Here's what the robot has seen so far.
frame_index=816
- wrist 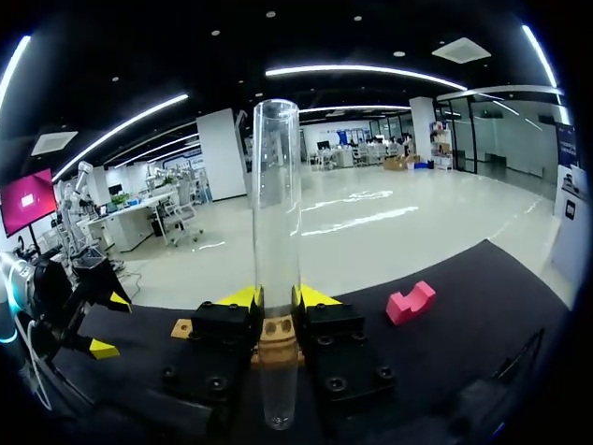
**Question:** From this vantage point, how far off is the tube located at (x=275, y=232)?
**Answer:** about 0.09 m

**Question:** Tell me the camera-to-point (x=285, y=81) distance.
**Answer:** about 3.50 m

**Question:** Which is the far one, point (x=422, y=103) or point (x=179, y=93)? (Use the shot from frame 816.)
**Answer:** point (x=422, y=103)

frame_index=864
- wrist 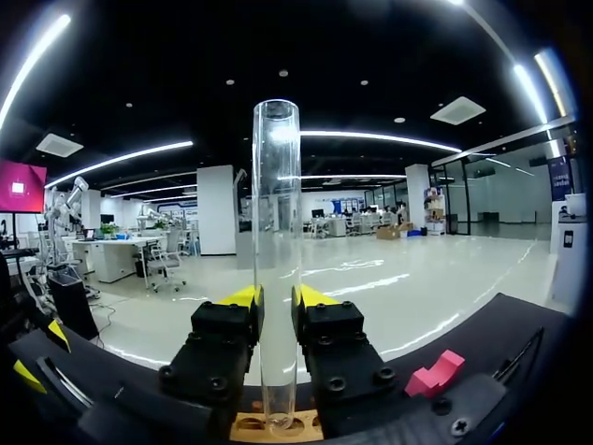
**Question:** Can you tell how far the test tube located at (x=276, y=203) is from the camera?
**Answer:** about 0.09 m

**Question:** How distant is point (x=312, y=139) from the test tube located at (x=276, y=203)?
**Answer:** about 4.27 m

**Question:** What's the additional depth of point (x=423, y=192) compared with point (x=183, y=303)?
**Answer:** about 3.17 m

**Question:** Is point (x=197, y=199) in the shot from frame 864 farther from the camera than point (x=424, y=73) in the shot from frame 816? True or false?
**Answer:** true

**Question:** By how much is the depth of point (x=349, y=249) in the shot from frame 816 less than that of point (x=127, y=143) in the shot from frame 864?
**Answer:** 0.49 m

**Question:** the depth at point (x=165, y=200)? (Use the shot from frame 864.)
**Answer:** about 5.06 m

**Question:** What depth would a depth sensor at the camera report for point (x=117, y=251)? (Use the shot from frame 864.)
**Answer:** about 2.41 m

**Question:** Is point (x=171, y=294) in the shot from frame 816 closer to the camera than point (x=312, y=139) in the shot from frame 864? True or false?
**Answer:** true

